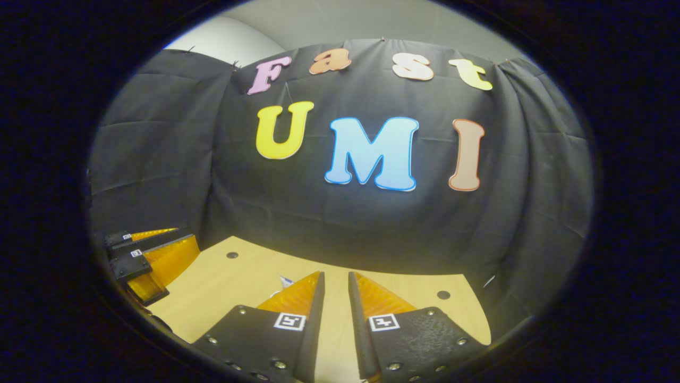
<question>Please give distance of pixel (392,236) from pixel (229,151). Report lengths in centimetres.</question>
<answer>around 85.3 centimeters</answer>
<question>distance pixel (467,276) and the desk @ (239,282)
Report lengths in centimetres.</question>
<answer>around 87.9 centimeters</answer>
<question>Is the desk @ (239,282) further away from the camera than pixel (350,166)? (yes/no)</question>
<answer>no</answer>
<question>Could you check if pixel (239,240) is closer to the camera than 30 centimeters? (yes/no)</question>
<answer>no</answer>
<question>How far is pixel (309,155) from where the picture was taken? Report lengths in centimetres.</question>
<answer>around 60.8 centimeters</answer>
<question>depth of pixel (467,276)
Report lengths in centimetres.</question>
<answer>around 50.3 centimeters</answer>
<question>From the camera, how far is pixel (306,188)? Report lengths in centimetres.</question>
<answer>around 63.1 centimeters</answer>
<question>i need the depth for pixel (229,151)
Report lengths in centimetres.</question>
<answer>around 67.8 centimeters</answer>
